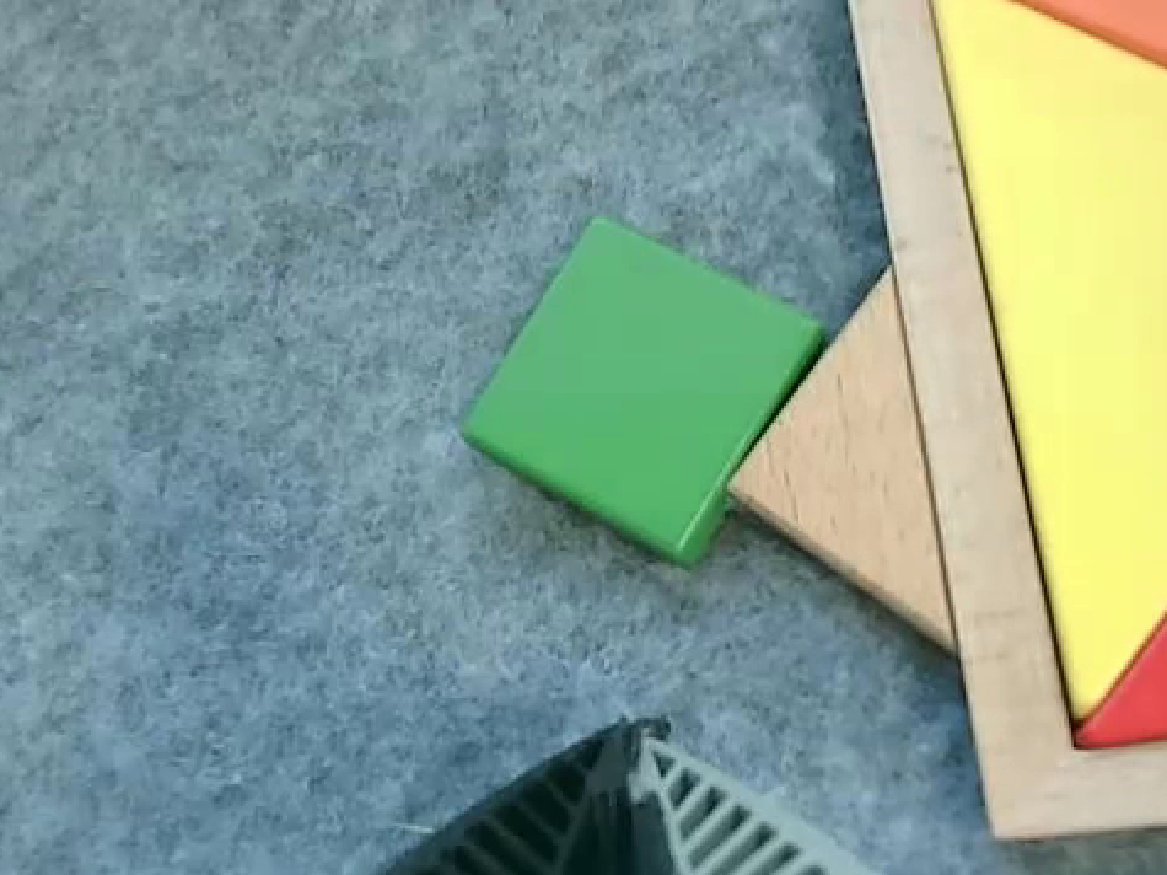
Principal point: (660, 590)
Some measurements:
Prompt: Suppose the camera sits at the origin with axes x right, y down, z forward. Where, in centimetres, is the green square?
Response: (-0.2, -2.9, 14.5)

Prompt: Estimate where the plain wood triangle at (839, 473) is relative to the camera in 3D, returning x, y, z in centimetres with axes x right, y down, z forward.
Response: (2.2, -1.5, 13.8)

